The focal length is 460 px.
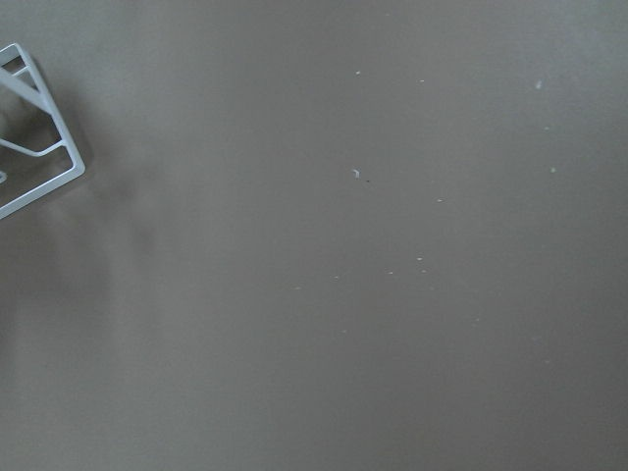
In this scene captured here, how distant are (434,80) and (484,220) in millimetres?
123

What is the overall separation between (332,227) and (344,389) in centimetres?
12.7

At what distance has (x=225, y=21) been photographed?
0.398m

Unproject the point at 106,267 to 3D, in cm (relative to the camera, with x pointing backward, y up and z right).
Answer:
(-37.7, -2.4, -17.2)

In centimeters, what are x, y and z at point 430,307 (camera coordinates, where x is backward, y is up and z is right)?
(-35.5, -5.4, 9.0)

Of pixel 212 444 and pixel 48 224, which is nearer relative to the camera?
pixel 212 444

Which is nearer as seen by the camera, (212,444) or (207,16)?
(212,444)

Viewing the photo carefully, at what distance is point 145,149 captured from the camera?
38.8cm

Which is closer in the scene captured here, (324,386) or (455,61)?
(324,386)

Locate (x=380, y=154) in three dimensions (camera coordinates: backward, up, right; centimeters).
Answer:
(-37.4, 6.9, 5.4)

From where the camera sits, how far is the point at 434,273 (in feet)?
1.176

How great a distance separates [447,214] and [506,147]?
2.87 inches

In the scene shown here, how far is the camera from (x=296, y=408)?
1.154 feet

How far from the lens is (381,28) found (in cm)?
38.8

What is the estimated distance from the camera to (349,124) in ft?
1.244

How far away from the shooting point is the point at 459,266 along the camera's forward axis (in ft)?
1.174

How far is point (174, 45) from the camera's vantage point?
39.9 cm

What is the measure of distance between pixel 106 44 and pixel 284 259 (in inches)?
9.82

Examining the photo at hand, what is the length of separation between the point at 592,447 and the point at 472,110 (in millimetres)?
273

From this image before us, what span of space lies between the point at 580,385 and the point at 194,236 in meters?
0.319

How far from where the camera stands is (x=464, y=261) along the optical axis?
0.358m
